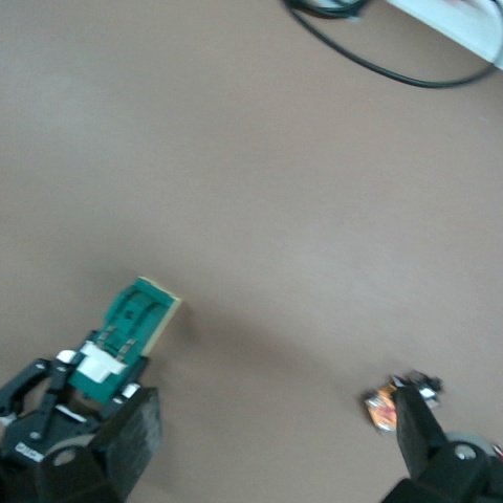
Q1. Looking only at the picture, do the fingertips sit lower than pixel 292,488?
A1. No.

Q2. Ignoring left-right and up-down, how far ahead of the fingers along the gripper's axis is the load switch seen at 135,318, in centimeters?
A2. 20.7 centimeters or so.

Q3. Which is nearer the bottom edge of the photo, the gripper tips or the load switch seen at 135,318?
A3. The gripper tips are nearer the bottom of the photo than the load switch seen at 135,318.

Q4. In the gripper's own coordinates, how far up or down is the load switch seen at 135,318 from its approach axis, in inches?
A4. Move 0.9 inches down.

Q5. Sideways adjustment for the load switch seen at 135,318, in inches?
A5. I'd say 5.6 inches left.

